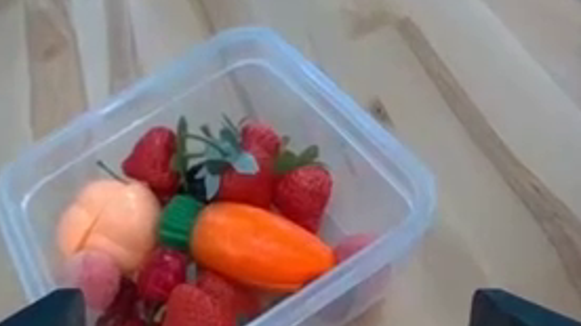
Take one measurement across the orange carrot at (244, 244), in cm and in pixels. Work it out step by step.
Actual size ≈ 3.6 cm
Opposite edges: (231, 278), (260, 209)
Apparent size = √((260 − 231)² + (278 − 209)²) = 75 px
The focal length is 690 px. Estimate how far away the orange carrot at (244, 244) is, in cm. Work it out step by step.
Depth = focal length × actual size / apparent size = 690 × 3.6 / 75 = 33.1 cm
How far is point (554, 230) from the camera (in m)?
0.320
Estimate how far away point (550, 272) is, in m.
0.307
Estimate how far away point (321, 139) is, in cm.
34.5
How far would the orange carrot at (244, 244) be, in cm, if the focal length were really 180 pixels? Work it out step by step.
Depth = focal length × actual size / apparent size = 180 × 3.6 / 75 = 8.6 cm
